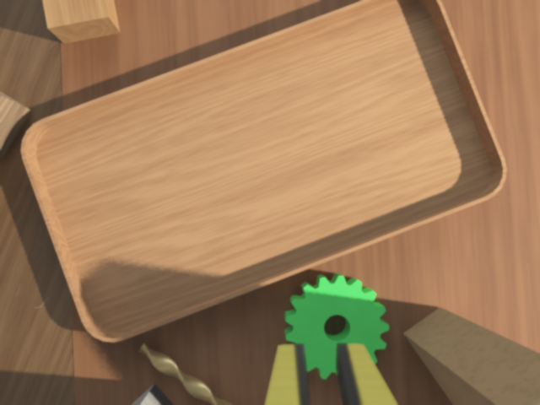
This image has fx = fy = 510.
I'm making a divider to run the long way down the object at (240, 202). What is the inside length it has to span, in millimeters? 231
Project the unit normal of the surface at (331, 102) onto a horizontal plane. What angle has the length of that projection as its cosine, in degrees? 90
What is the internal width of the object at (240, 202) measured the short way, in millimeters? 118
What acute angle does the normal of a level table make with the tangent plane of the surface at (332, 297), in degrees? 90
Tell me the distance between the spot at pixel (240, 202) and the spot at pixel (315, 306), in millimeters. 69
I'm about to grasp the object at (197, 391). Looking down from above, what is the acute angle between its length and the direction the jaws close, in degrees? 37
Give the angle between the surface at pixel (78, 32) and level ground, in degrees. 90
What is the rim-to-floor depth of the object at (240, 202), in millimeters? 14
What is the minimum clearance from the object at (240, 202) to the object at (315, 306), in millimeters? 7
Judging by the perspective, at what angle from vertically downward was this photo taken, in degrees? 3
